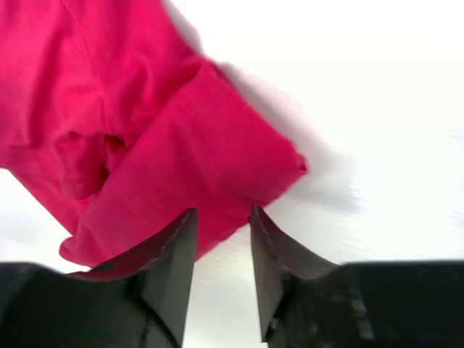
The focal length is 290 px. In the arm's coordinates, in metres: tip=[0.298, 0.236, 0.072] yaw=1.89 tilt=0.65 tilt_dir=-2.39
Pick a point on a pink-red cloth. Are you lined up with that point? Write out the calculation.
Pink-red cloth: at (126, 132)
Going straight down, the gripper lands at: (239, 193)
Gap right in the picture ≈ -0.081 m
Gap up in the picture ≈ 0.035 m
Picture right, in the arm's axes = (cos(yaw), sin(yaw)) = (cos(1.89), sin(1.89)) = (-0.314, 0.949)
Picture up, in the arm's axes = (-sin(yaw), cos(yaw)) = (-0.949, -0.314)
Move = gap right · picture right + gap up · picture up = -0.081 · (-0.314, 0.949) + 0.035 · (-0.949, -0.314) = (-0.008, -0.088) m
Target = tip + move = (0.298, 0.236) + (-0.008, -0.088) = (0.290, 0.148) m
Distance to move = √((-0.008)² + (-0.088)²) = 0.088 m
Lined up (within 0.02 m)? 0.088 ≥ 0.02, so no
